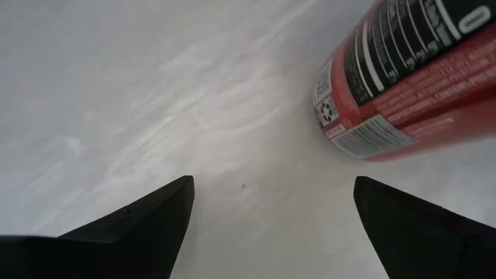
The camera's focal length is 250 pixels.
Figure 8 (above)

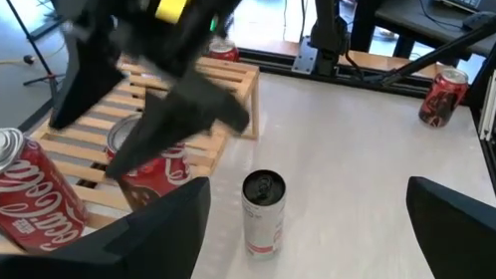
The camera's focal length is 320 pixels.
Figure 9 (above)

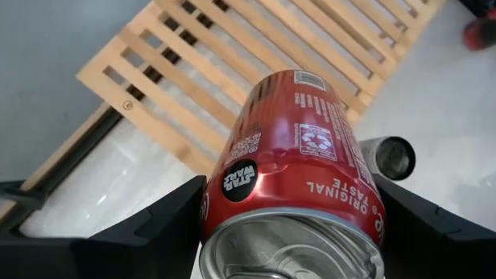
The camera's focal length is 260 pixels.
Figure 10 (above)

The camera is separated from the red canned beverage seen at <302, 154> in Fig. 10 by 7.3 cm.
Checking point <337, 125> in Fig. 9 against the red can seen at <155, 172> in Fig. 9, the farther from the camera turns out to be point <337, 125> in Fig. 9.
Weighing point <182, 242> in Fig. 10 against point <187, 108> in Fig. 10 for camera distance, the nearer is point <182, 242> in Fig. 10.
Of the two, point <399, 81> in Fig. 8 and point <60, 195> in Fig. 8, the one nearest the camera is point <399, 81> in Fig. 8.
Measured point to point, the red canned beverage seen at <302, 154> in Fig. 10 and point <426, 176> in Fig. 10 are 53.0 cm apart.
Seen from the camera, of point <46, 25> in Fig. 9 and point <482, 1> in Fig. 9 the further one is point <46, 25> in Fig. 9.
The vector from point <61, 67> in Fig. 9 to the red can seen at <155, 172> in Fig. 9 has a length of 230.6 cm.
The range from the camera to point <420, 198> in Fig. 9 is 9.3 cm.
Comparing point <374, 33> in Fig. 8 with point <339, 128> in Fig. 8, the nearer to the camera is point <374, 33> in Fig. 8.
